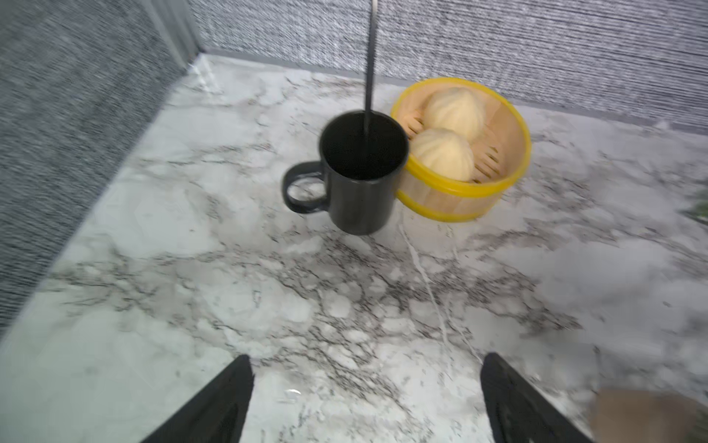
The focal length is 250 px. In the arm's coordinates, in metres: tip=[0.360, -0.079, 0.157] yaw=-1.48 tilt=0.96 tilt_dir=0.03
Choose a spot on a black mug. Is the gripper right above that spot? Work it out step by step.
Black mug: at (364, 192)
Going straight down, the gripper lands at: (348, 365)
Error right in the image ≈ 0.009 m
Error up in the image ≈ 0.121 m
Image right, in the arm's axes = (cos(yaw), sin(yaw)) = (cos(-1.48), sin(-1.48)) = (0.091, -0.996)
Image up, in the arm's axes = (-sin(yaw), cos(yaw)) = (0.996, 0.091)
Move = error right · image right + error up · image up = 0.009 · (0.091, -0.996) + 0.121 · (0.996, 0.091) = (0.121, 0.002) m
Goal = tip + move = (0.360, -0.079) + (0.121, 0.002) = (0.481, -0.077) m
Length of the move = √(0.121² + 0.002²) = 0.121 m
Lined up (within 0.02 m)? 0.121 ≥ 0.02, so no
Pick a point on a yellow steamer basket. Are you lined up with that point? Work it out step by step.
Yellow steamer basket: at (478, 192)
Going straight down, the gripper lands at: (348, 365)
Error right in the image ≈ 0.125 m
Error up in the image ≈ 0.142 m
Image right, in the arm's axes = (cos(yaw), sin(yaw)) = (cos(-1.48), sin(-1.48)) = (0.091, -0.996)
Image up, in the arm's axes = (-sin(yaw), cos(yaw)) = (0.996, 0.091)
Move = error right · image right + error up · image up = 0.125 · (0.091, -0.996) + 0.142 · (0.996, 0.091) = (0.153, -0.112) m
Goal = tip + move = (0.360, -0.079) + (0.153, -0.112) = (0.513, -0.191) m
Length of the move = √(0.153² + (-0.112)²) = 0.190 m
Lined up (within 0.02 m)? 0.190 ≥ 0.02, so no
